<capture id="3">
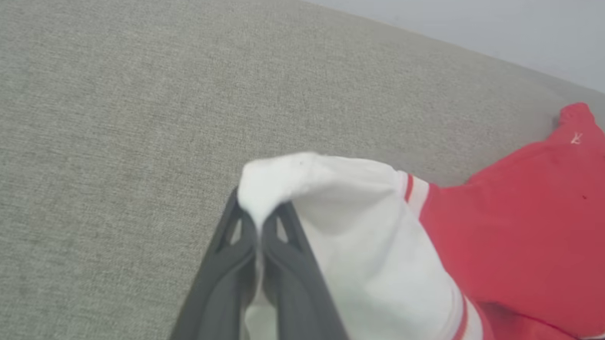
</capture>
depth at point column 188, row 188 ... 190 millimetres
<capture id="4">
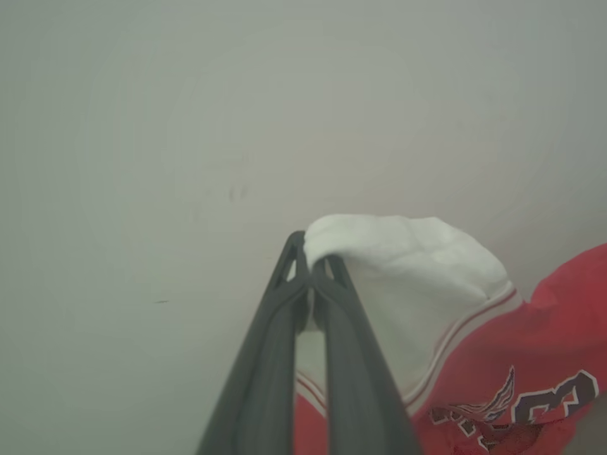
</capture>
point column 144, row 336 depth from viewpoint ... 357 millimetres
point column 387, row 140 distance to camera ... 316 millimetres
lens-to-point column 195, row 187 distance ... 312 millimetres
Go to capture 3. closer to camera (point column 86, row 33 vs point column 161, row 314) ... Point column 161, row 314
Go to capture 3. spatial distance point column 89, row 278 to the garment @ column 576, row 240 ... 286 millimetres
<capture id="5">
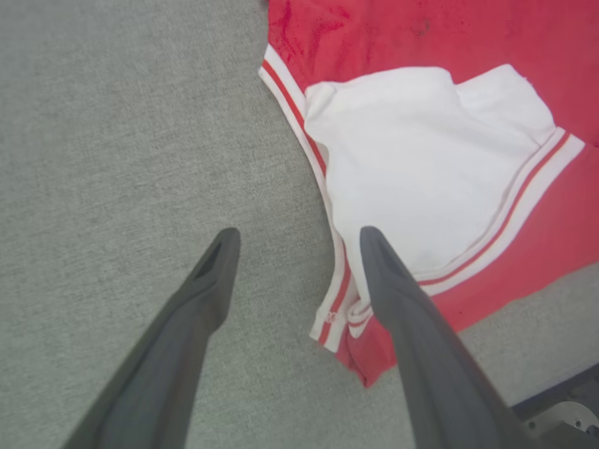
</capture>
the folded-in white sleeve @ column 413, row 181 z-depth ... 158 millimetres
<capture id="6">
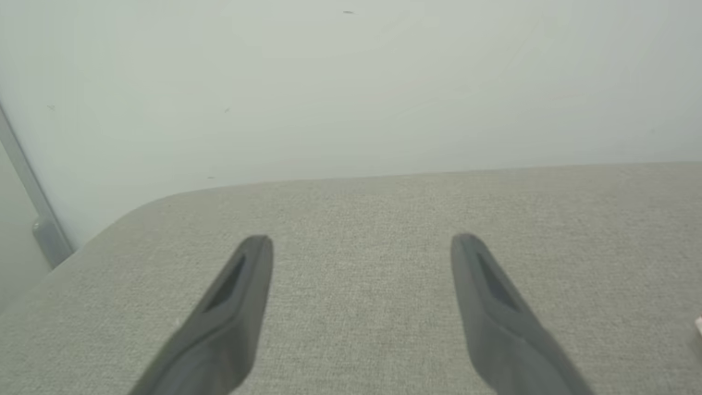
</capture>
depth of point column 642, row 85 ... 588 millimetres
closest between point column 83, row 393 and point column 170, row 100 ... Point column 83, row 393
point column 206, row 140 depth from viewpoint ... 754 millimetres
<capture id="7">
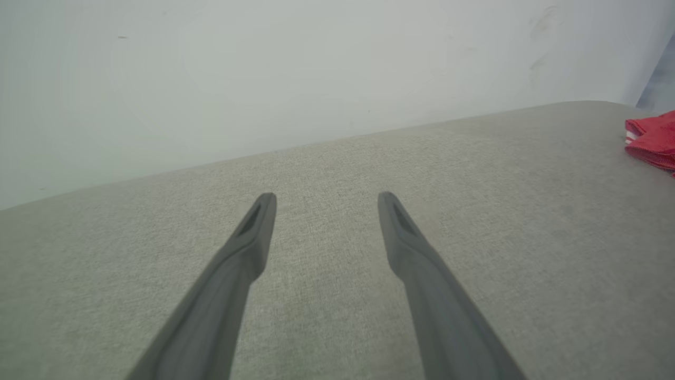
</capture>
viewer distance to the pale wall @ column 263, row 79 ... 475 millimetres
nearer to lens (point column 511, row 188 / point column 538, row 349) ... Point column 538, row 349
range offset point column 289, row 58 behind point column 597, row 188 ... 244 millimetres
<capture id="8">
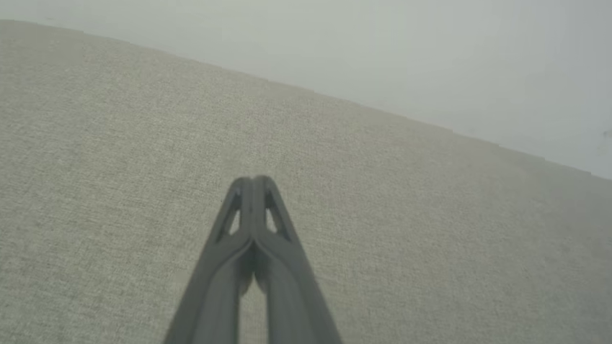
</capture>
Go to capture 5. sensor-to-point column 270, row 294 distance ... 160 millimetres
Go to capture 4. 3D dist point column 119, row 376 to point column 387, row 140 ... 409 millimetres
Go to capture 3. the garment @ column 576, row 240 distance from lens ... 252 millimetres
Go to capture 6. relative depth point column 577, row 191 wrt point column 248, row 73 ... -286 millimetres
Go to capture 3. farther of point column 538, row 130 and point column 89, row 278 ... Point column 538, row 130
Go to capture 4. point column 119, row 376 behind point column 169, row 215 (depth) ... 55 millimetres
